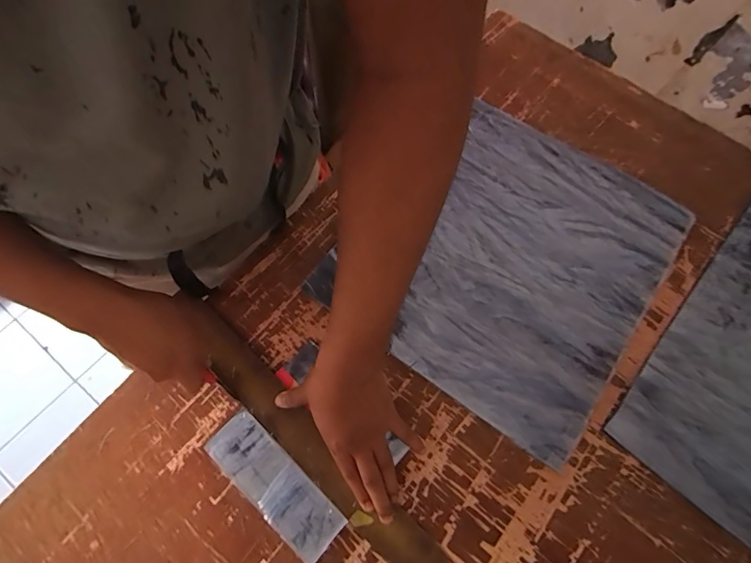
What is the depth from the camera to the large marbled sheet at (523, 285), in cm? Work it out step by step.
Edges: (591, 155), (460, 404)
True size parallel to the image plane ~ 37.2 cm
Size in pixels = sqrt((591 - 460)**2 + (404 - 155)**2) = 281 px
Focal length ~ 420 px
Distance from the camera = focal length * true size / size in pixels = 420 * 37.2 / 281 = 55.6 cm
